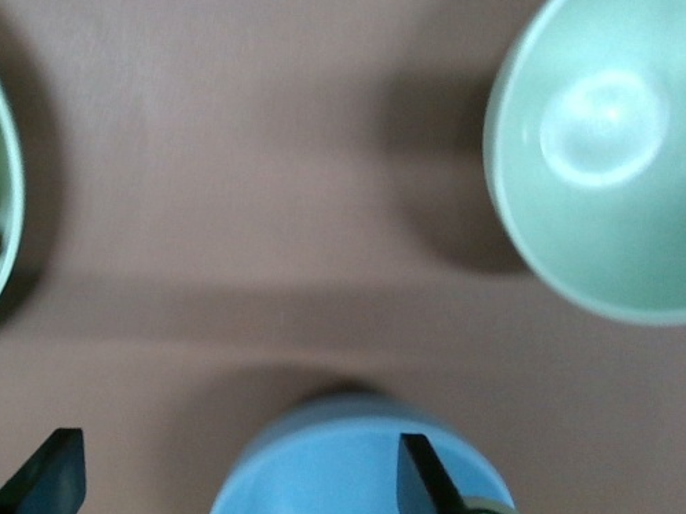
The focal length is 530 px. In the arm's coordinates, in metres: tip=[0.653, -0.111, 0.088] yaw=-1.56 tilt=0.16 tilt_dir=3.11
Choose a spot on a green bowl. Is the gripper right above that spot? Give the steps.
Green bowl: at (615, 131)
Going straight down, the gripper lands at: (254, 339)
Error right in the image: about 0.151 m
Error up in the image: about 0.095 m
Image right, in the arm's axes = (cos(yaw), sin(yaw)) = (cos(-1.56), sin(-1.56)) = (0.011, -1.000)
Image up, in the arm's axes = (-sin(yaw), cos(yaw)) = (1.000, 0.011)
Move = error right * image right + error up * image up = 0.151 * (0.011, -1.000) + 0.095 * (1.000, 0.011) = (0.097, -0.150) m
New position = tip + move = (0.653, -0.111) + (0.097, -0.150) = (0.750, -0.261) m
Length of the move = sqrt(0.097^2 + (-0.150)^2) = 0.179 m
Lined up (within 0.02 m)? 0.179 >= 0.02, so no
